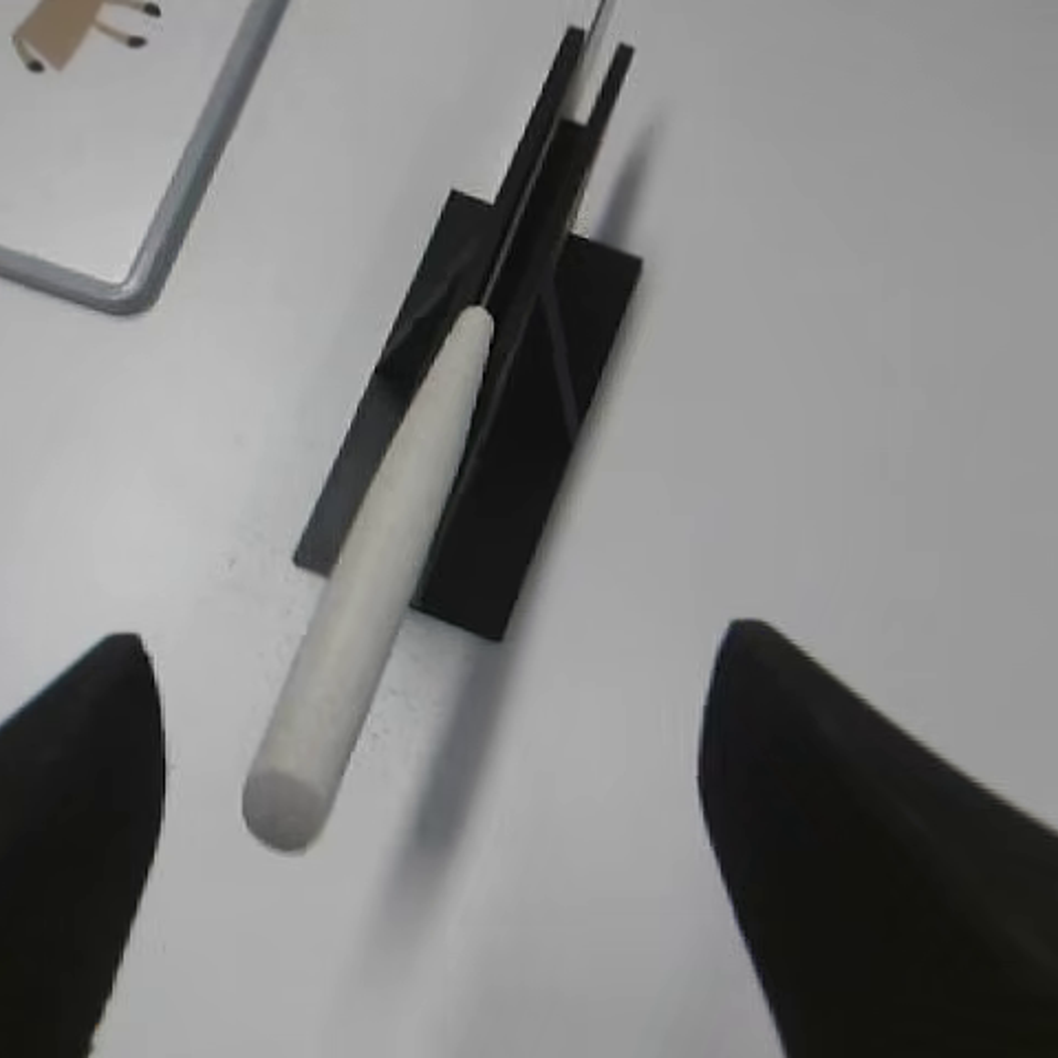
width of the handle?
0.7 inches.
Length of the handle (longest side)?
5.1 inches.
